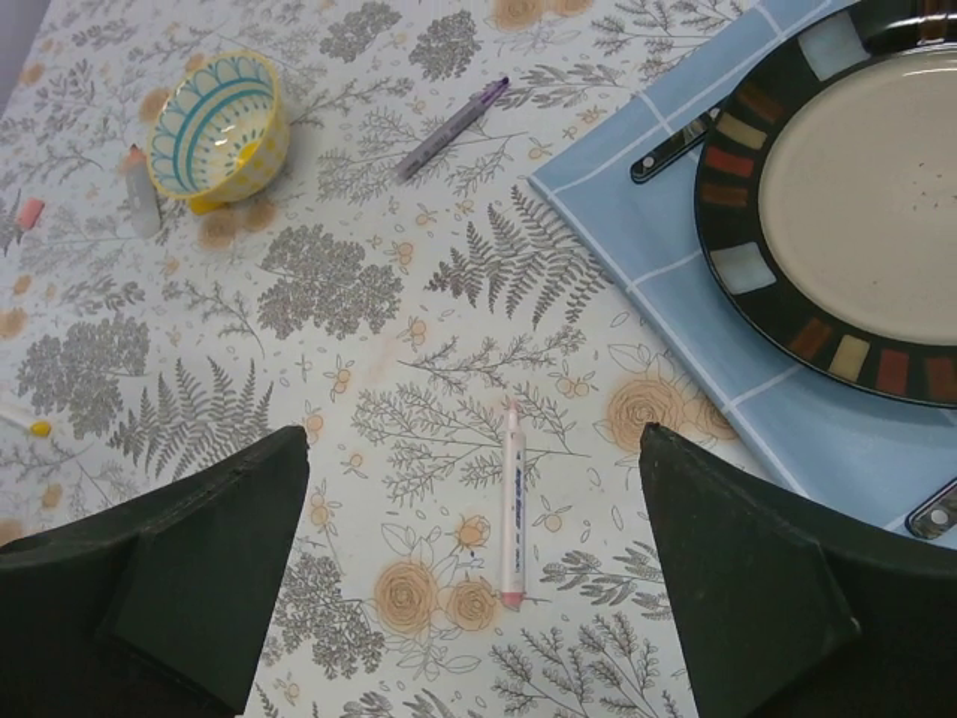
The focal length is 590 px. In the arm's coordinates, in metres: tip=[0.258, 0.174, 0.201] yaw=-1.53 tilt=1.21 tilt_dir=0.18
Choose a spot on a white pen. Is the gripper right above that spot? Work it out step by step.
White pen: at (513, 462)
Where the gripper would land: (602, 502)
Error right in the picture ≈ -0.046 m
Error up in the picture ≈ 0.022 m
Picture right, in the arm's axes = (cos(yaw), sin(yaw)) = (cos(-1.53), sin(-1.53)) = (0.041, -0.999)
Picture up, in the arm's axes = (-sin(yaw), cos(yaw)) = (0.999, 0.041)
Move = error right * picture right + error up * picture up = -0.046 * (0.041, -0.999) + 0.022 * (0.999, 0.041) = (0.020, 0.047) m
New position = tip + move = (0.258, 0.174) + (0.020, 0.047) = (0.278, 0.221) m
Length of the move = sqrt(0.020^2 + 0.047^2) = 0.051 m
Lined up (within 0.02 m)? 0.051 >= 0.02, so no
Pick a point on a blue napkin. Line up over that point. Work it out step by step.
Blue napkin: at (865, 455)
Where the gripper would land: (602, 502)
Error right in the picture ≈ 0.126 m
Error up in the picture ≈ 0.017 m
Picture right, in the arm's axes = (cos(yaw), sin(yaw)) = (cos(-1.53), sin(-1.53)) = (0.041, -0.999)
Picture up, in the arm's axes = (-sin(yaw), cos(yaw)) = (0.999, 0.041)
Move = error right * picture right + error up * picture up = 0.126 * (0.041, -0.999) + 0.017 * (0.999, 0.041) = (0.022, -0.125) m
New position = tip + move = (0.258, 0.174) + (0.022, -0.125) = (0.280, 0.049) m
Length of the move = sqrt(0.022^2 + (-0.125)^2) = 0.127 m
Lined up to begin with (within 0.02 m)? 0.127 >= 0.02, so no
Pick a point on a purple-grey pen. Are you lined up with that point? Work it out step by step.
Purple-grey pen: at (483, 100)
Where the gripper would land: (602, 502)
Error right in the picture ≈ -0.061 m
Error up in the picture ≈ 0.274 m
Picture right, in the arm's axes = (cos(yaw), sin(yaw)) = (cos(-1.53), sin(-1.53)) = (0.041, -0.999)
Picture up, in the arm's axes = (-sin(yaw), cos(yaw)) = (0.999, 0.041)
Move = error right * picture right + error up * picture up = -0.061 * (0.041, -0.999) + 0.274 * (0.999, 0.041) = (0.271, 0.072) m
New position = tip + move = (0.258, 0.174) + (0.271, 0.072) = (0.529, 0.246) m
Length of the move = sqrt(0.271^2 + 0.072^2) = 0.280 m
Lined up (within 0.02 m)? 0.280 >= 0.02, so no
